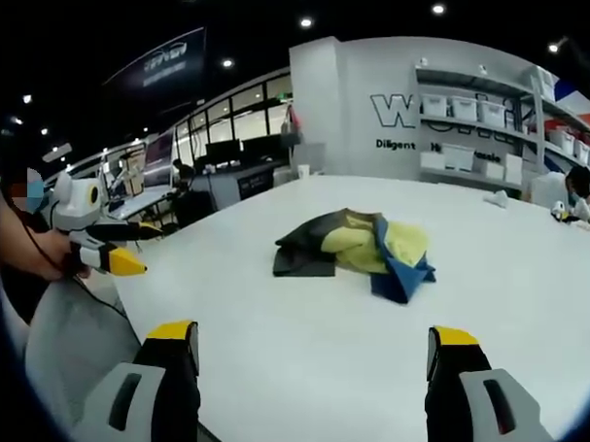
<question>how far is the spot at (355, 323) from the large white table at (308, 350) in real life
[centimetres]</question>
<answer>The large white table at (308, 350) and the spot at (355, 323) are 7.1 centimetres apart.</answer>
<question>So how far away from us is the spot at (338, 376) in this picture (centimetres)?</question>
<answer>The z-distance from the camera to the spot at (338, 376) is 16.5 centimetres.</answer>
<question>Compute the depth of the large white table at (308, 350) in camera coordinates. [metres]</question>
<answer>The distance from the camera to the large white table at (308, 350) is 0.204 metres.</answer>
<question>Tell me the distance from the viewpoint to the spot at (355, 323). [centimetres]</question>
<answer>The spot at (355, 323) is at a depth of 23.3 centimetres.</answer>
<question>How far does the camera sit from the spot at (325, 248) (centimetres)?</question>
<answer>Measured from the camera, the spot at (325, 248) is 36.9 centimetres away.</answer>
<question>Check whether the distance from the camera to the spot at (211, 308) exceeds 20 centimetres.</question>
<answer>yes</answer>
